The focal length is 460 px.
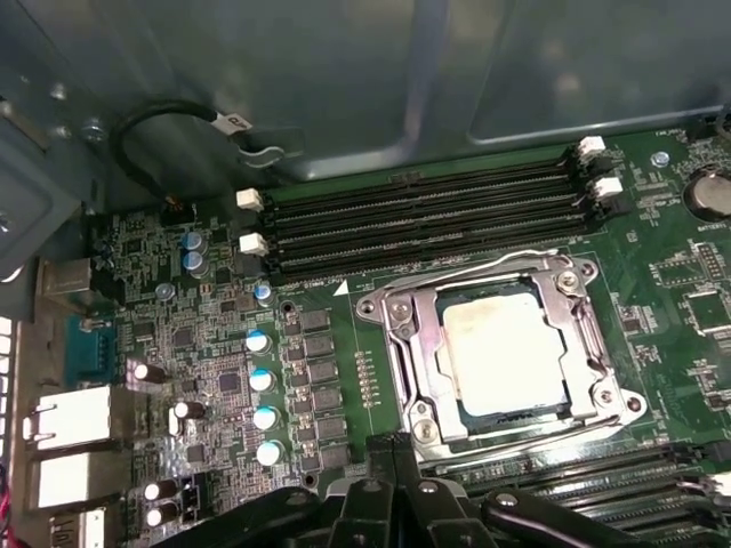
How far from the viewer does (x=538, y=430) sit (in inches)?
6.57

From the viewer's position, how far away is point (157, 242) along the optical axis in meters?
0.196

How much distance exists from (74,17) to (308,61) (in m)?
0.065

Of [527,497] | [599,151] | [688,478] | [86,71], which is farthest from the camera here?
[599,151]

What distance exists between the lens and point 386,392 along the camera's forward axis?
0.175 metres

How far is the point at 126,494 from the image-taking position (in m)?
0.161

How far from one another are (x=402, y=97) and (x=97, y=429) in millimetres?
155

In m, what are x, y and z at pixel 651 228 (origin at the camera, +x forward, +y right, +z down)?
(0.197, 0.127, -0.022)

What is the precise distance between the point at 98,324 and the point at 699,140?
0.920 feet

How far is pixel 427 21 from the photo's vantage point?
0.452ft

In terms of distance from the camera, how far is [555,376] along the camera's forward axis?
0.169 meters

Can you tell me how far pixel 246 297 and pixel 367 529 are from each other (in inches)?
4.60

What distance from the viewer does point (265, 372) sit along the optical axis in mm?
169

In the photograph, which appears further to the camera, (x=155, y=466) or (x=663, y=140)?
(x=663, y=140)

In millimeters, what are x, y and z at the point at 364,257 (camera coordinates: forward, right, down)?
(191, 1, -9)

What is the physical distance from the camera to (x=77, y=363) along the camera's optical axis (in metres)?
0.168

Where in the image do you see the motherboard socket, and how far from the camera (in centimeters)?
(499,343), 17.3 centimeters

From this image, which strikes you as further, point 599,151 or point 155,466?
point 599,151
